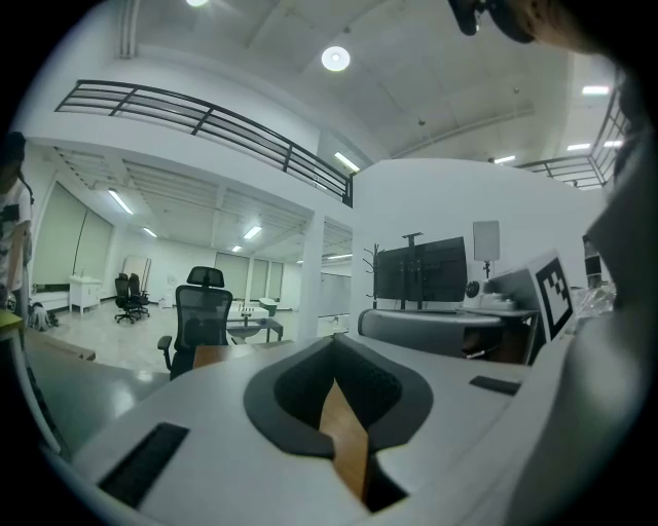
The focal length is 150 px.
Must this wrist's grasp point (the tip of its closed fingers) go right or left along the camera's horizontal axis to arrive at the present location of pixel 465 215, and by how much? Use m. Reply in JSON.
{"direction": "right", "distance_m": 1.727}

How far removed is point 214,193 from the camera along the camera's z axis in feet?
7.276

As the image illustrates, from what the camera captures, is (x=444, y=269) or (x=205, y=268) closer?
(x=205, y=268)

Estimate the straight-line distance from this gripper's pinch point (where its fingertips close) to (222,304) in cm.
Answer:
155.3

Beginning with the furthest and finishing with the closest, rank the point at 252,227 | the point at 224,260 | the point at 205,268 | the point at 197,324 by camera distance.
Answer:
the point at 224,260
the point at 252,227
the point at 205,268
the point at 197,324

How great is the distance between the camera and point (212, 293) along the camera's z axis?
47.93 inches

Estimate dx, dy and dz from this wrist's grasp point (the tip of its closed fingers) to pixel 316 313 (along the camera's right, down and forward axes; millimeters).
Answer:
(-213, 740, 2151)

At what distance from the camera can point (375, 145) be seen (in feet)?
14.127

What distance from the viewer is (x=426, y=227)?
196.0cm

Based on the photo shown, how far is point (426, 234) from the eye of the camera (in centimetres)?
194.9

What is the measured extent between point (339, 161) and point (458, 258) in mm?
4997

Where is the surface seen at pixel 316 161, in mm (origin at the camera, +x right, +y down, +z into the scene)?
(-281, -2053, 2873)

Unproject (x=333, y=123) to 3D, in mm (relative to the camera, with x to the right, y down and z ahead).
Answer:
(93, -3373, 3068)

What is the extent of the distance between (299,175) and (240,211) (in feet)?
4.704

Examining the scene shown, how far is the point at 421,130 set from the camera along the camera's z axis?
3.644 meters

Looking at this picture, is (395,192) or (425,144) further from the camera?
(425,144)

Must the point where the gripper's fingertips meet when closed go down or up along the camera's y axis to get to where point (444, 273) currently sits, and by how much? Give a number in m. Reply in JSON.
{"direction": "down", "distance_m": 0.081}

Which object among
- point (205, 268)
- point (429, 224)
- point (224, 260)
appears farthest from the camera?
point (224, 260)

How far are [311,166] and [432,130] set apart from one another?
4.283 m

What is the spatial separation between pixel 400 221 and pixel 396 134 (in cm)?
406.8

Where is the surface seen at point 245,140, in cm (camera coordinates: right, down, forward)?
(-129.8, -186.5, 185.3)

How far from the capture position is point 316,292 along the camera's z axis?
2.313 metres

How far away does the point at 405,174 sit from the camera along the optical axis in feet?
7.531

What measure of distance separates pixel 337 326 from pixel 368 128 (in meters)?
6.754

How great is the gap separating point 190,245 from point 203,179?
187.60 inches

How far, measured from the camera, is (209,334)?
1.089m

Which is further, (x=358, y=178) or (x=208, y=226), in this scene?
(x=208, y=226)
